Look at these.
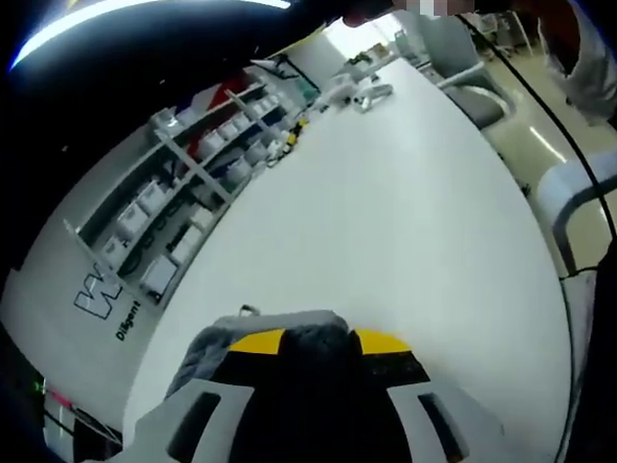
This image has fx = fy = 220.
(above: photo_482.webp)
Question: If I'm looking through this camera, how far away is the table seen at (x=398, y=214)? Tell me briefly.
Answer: Somewhere near 18.8 centimetres.

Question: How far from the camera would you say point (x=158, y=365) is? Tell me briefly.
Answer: I'd say 43.8 centimetres.

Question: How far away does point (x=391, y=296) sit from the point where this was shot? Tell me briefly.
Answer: Roughly 13.8 centimetres.

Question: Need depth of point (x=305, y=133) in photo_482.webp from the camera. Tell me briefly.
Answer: I'd estimate 111.2 centimetres.

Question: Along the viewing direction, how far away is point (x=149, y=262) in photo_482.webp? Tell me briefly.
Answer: Roughly 215.7 centimetres from the viewpoint.

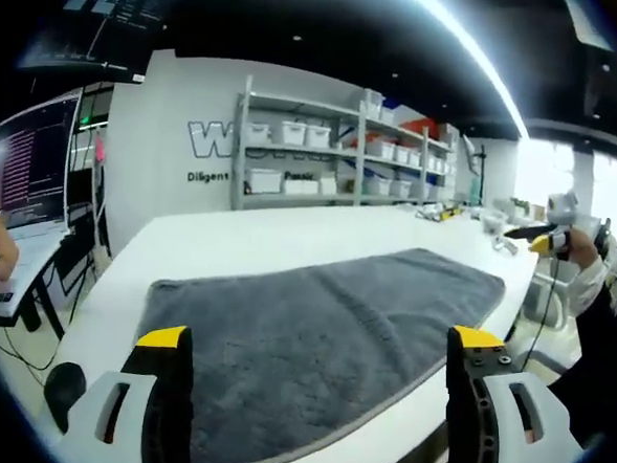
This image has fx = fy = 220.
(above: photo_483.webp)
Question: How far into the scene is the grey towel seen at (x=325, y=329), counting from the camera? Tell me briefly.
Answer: That's 28.0 centimetres.

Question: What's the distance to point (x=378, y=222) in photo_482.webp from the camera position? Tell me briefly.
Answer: Close to 20.0 centimetres.

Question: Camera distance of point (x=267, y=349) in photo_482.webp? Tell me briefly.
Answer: That's 8.7 centimetres.

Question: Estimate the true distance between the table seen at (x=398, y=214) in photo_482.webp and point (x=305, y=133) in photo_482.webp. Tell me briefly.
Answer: They're about 105.9 centimetres apart.

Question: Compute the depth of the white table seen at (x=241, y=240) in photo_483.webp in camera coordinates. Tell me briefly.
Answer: Looks like 65.4 centimetres.

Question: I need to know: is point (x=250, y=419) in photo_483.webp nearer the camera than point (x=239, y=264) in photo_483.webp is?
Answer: yes

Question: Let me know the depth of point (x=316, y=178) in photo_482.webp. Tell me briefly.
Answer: Its depth is about 42.5 centimetres.

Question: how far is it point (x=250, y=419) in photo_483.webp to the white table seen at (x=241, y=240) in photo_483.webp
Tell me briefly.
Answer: Roughly 55.3 centimetres.

